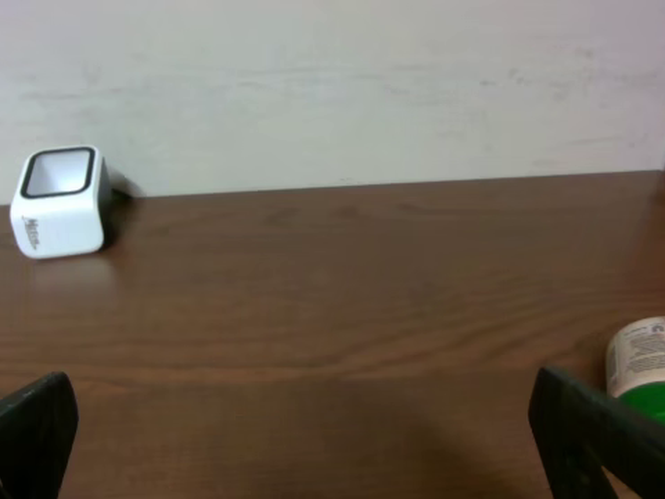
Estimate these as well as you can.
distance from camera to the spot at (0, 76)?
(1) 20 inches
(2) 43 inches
1
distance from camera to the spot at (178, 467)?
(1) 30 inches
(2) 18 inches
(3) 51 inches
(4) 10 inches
4
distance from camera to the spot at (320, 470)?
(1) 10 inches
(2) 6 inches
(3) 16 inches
1
